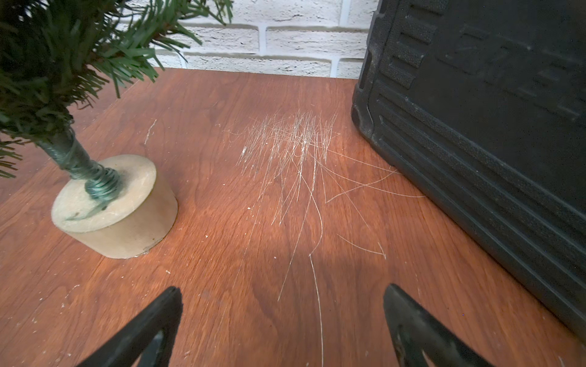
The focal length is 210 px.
<question>Along the gripper's pointing direction, would the black plastic case @ (x=476, y=127) lie beyond a 100 mm advance? Reply YES or NO.</question>
<answer>NO</answer>
<question>How big is the sideways gap from the hand to the black plastic case @ (x=476, y=127), and which way in mm?</question>
<answer>right: 137 mm</answer>
